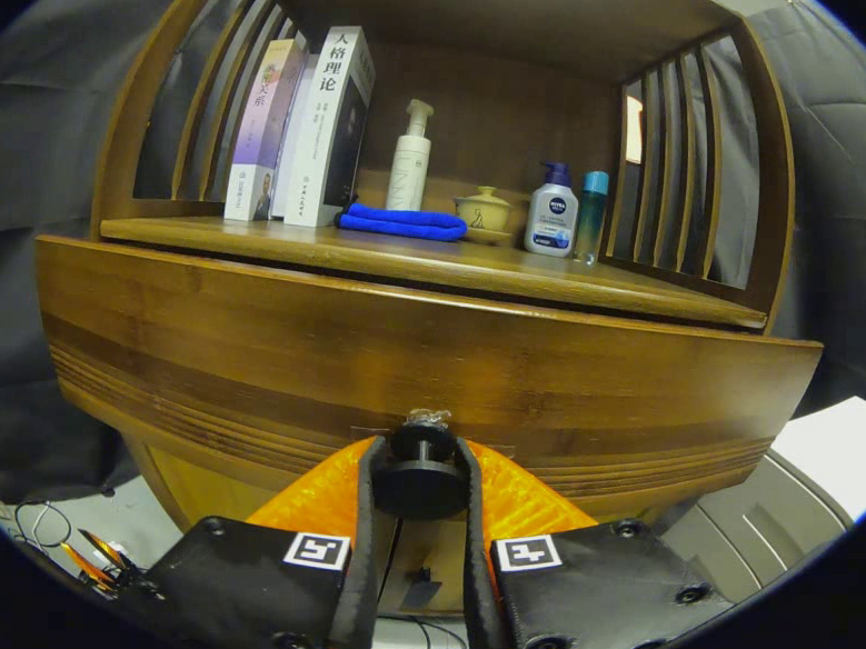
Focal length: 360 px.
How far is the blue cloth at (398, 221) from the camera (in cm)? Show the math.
Actual size ≈ 12.9 cm
Opposite edges: (341, 214), (464, 229)
Apparent size = √((464 − 341)² + (229 − 214)²) = 124 px
Depth = focal length × actual size / apparent size = 360 × 12.9 / 124 = 37.5 cm
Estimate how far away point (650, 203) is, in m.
0.396
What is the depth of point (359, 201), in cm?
50.2
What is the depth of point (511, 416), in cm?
16.5
